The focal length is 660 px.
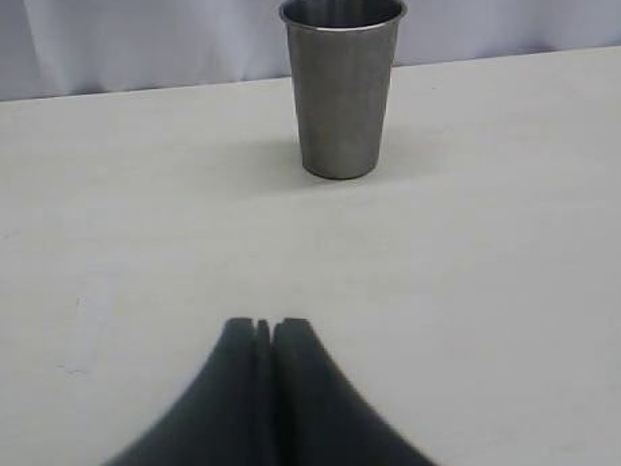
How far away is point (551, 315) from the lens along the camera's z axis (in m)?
0.382

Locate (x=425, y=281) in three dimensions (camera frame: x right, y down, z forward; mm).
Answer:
(70, 29, 409)

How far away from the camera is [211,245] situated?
0.446m

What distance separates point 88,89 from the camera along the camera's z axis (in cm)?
65.2

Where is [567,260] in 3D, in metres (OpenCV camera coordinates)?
(0.158, 0.016, 0.420)

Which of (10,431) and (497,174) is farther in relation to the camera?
(497,174)

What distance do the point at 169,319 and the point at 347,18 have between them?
270 millimetres

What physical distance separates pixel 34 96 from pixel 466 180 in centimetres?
42.7

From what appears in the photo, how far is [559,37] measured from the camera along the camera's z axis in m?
0.717

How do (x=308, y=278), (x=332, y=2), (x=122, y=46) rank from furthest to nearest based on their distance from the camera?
(x=122, y=46) > (x=332, y=2) > (x=308, y=278)

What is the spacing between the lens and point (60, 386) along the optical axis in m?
0.348

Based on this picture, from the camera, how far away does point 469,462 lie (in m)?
0.306

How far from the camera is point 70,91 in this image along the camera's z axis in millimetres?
650

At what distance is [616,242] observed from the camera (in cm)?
43.5

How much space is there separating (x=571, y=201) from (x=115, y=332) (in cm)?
31.8

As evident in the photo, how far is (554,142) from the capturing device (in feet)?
1.778

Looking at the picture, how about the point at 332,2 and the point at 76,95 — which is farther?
the point at 76,95

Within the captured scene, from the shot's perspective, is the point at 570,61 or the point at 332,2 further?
the point at 570,61

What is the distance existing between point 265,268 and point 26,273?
0.513 feet

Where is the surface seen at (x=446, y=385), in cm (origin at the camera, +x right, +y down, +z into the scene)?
(6.8, 7.7, 34.3)

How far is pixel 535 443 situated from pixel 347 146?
0.249 metres

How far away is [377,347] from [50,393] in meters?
0.174

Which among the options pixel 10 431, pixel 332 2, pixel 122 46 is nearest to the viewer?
pixel 10 431
